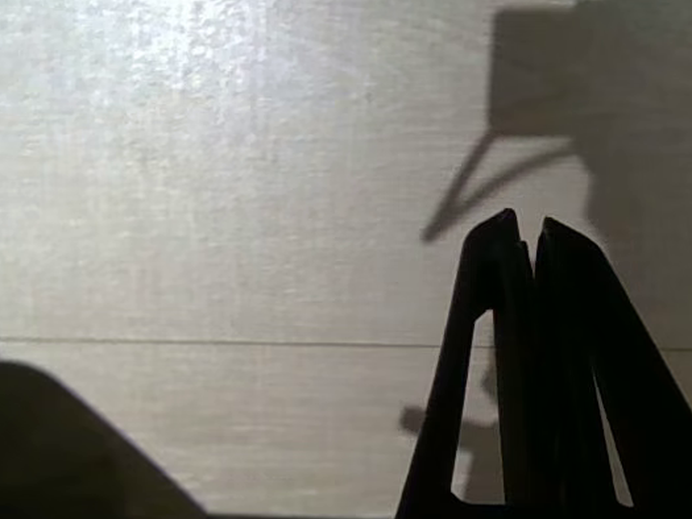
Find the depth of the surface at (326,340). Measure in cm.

Approx. 44.8 cm

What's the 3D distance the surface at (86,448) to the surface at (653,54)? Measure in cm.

Approx. 35.8 cm

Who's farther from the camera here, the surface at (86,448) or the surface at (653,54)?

The surface at (86,448)

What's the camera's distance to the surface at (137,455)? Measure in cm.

Approx. 47.8 cm

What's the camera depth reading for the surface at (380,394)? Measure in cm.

Approx. 45.7 cm

